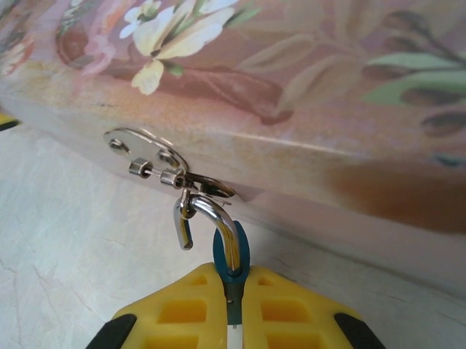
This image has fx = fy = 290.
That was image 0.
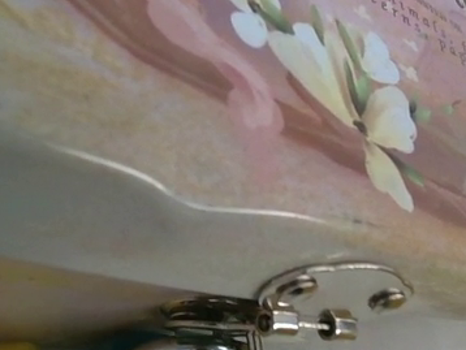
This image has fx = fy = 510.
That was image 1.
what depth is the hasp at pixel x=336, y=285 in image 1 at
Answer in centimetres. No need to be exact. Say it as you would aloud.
Six centimetres
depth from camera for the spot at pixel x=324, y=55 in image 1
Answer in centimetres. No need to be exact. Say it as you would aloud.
Seven centimetres
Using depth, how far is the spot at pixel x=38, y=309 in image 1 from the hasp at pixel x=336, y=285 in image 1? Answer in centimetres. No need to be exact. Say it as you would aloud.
Four centimetres
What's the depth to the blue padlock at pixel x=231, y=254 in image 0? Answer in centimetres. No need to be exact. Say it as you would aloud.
Eight centimetres
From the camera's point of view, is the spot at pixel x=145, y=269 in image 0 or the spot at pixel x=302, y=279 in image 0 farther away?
The spot at pixel x=145, y=269 in image 0
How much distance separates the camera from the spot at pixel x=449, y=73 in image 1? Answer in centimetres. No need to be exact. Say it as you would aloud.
Nine centimetres
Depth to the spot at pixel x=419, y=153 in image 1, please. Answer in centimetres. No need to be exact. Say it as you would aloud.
Seven centimetres
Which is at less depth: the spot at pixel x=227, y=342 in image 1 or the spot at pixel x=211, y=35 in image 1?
The spot at pixel x=211, y=35 in image 1
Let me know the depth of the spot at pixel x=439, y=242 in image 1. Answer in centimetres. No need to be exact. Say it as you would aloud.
Six centimetres
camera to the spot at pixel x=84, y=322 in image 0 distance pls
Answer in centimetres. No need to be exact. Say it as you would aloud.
Fourteen centimetres
